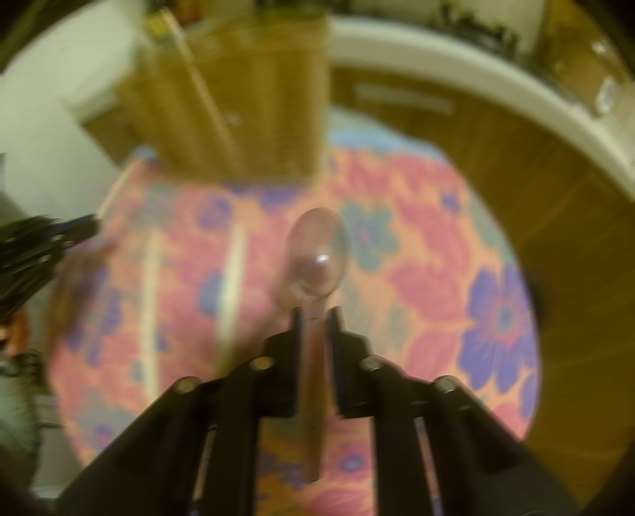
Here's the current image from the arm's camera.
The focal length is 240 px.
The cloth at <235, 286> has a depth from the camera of 18.5 cm.
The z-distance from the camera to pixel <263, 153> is 18.6 cm.
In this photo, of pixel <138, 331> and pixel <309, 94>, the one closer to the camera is pixel <309, 94>.
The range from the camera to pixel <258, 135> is 16.5 cm.
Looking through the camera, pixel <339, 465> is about 13.1 cm away.
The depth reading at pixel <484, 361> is 15.5 cm.
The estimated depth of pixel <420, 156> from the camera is 23.5 cm.
